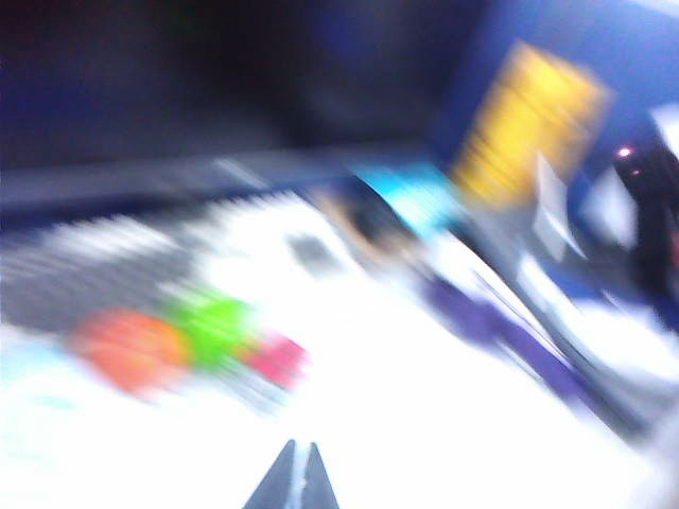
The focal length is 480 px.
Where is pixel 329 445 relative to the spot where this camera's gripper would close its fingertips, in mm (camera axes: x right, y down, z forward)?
(-9, 146, 373)

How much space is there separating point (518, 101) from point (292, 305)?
50.0cm

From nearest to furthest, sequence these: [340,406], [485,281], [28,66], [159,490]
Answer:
[28,66] < [159,490] < [340,406] < [485,281]

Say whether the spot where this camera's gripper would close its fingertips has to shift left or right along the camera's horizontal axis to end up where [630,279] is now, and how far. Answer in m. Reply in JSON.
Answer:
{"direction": "right", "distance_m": 0.192}

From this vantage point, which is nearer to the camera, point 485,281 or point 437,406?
point 437,406

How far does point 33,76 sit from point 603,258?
393 millimetres

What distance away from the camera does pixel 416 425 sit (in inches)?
19.92

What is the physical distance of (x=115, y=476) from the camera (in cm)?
35.2

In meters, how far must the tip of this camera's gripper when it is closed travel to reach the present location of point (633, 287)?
0.294

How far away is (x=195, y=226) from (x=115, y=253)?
102mm

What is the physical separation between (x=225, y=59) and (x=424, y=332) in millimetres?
396

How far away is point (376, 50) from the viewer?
0.485m

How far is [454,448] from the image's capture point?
50.2 centimetres

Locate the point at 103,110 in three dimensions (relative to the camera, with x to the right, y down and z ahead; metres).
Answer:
(-0.183, -0.108, 0.361)

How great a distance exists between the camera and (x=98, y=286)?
483mm

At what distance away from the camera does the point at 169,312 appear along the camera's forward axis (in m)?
0.490

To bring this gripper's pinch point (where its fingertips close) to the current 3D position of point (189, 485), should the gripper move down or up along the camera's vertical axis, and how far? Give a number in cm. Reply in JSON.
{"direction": "down", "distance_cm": 14.1}

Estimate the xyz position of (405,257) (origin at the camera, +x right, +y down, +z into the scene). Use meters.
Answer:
(0.087, 0.002, 0.728)

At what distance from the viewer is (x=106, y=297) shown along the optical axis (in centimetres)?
47.7

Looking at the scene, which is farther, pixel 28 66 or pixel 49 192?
pixel 49 192

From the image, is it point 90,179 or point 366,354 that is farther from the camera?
point 366,354

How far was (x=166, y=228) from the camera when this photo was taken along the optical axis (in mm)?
573

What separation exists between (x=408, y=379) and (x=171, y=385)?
0.834 ft

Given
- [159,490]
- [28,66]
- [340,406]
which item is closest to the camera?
[28,66]

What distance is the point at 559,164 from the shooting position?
0.847 metres

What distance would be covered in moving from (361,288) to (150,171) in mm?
325

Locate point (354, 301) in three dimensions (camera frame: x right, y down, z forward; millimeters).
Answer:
(8, 60, 628)
